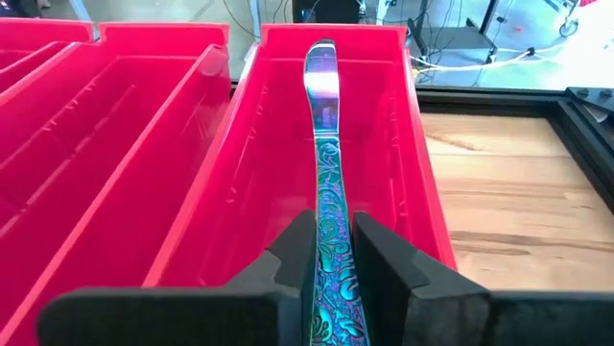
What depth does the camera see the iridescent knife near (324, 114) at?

13.7 cm

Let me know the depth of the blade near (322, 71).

15.4 cm

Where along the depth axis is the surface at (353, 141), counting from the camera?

27.3 cm

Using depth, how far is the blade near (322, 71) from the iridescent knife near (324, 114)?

3.0 cm

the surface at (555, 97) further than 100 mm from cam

Yes

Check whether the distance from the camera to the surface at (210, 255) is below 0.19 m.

Yes

